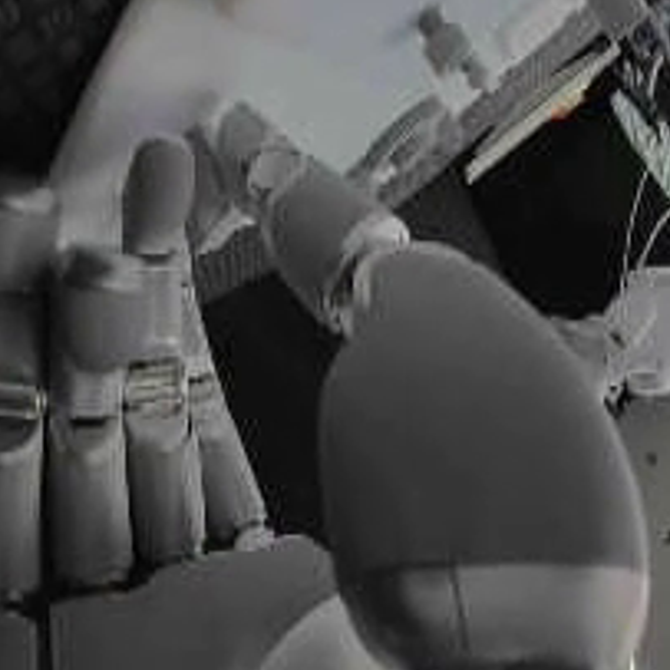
In camera coordinates, point x=239, y=74 has a depth of 4.2 inches.
In this image, the depth of point x=536, y=70 is roughly 20.6 inches.
Point x=443, y=4 and point x=321, y=140 are 3.6 inches apart.
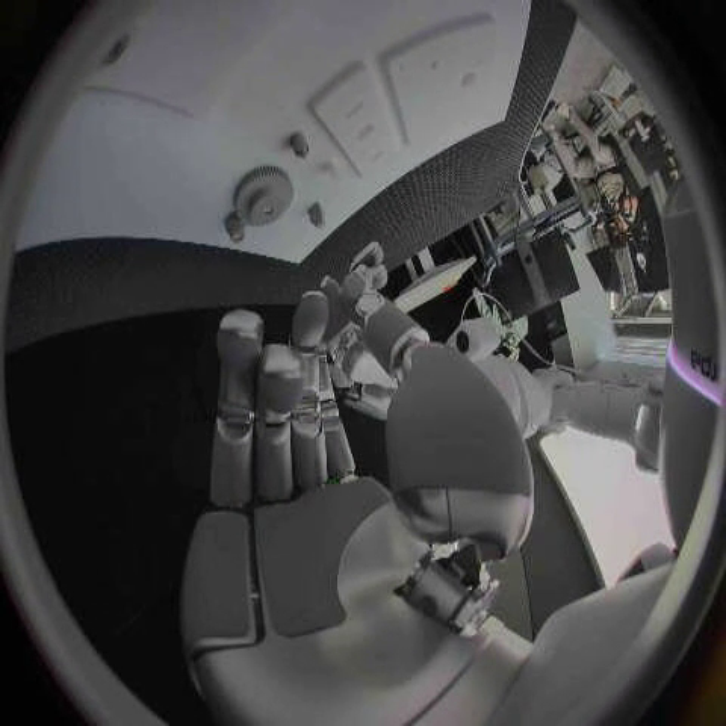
In camera coordinates, point x=347, y=241 has a depth of 14.3 inches.
In this image, the depth of point x=309, y=227 is roughly 10.5 inches.
Point x=347, y=241 and point x=309, y=227 are 4.5 inches apart.
